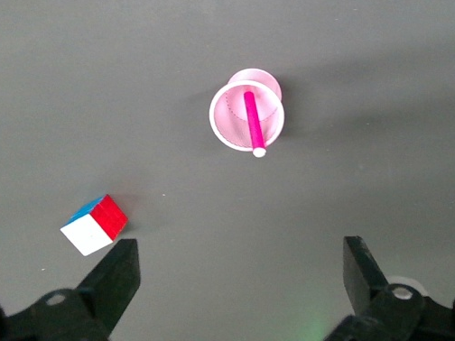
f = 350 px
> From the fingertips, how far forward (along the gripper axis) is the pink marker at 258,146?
Approx. 0.258 m.
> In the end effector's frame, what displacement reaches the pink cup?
About 0.040 m to the left, 0.052 m up and 0.332 m forward.
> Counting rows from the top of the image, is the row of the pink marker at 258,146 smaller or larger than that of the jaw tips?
The row number is smaller for the pink marker at 258,146.
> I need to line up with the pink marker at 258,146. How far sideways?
It's 0.003 m to the right.
